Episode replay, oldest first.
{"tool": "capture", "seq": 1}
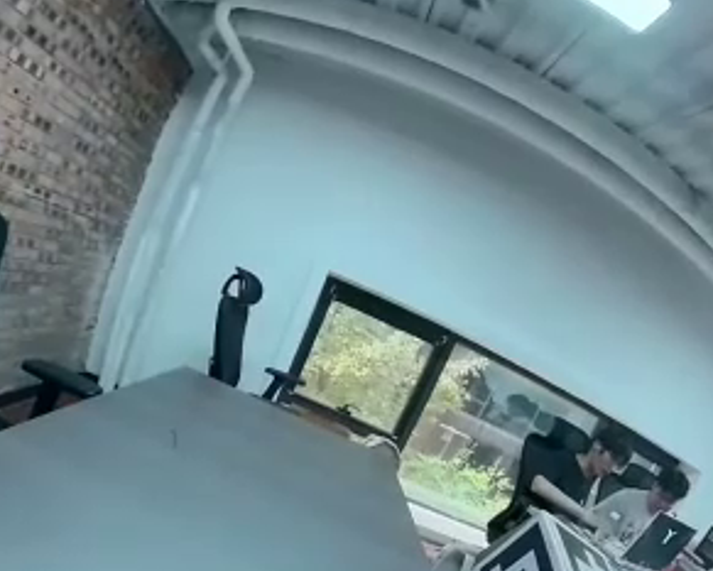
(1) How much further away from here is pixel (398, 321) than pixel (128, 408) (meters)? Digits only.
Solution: 1.91
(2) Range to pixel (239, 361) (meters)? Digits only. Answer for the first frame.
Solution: 1.74
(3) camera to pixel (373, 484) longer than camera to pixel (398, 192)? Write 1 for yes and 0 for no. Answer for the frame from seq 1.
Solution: 0
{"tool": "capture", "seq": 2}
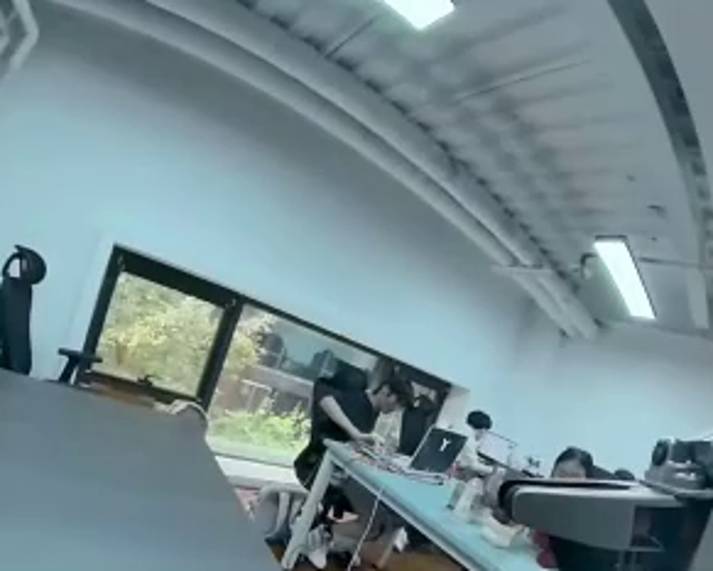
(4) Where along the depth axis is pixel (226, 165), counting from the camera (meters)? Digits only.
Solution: 2.28
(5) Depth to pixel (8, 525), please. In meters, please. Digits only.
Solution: 0.26
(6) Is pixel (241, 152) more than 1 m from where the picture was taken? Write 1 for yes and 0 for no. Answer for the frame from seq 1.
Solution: 1
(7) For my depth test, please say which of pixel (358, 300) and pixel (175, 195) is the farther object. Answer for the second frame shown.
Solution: pixel (358, 300)
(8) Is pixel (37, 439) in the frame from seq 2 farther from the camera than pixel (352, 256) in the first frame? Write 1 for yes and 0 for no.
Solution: 0
